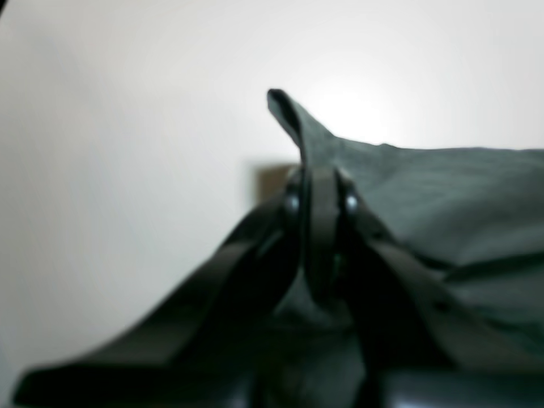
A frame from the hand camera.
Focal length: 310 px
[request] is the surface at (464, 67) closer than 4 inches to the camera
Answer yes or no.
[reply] no
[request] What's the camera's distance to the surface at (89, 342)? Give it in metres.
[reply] 0.17
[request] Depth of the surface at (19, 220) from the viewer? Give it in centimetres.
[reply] 19
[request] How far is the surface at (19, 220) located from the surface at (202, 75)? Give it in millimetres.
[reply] 131
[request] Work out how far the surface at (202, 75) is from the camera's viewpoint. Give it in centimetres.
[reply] 20
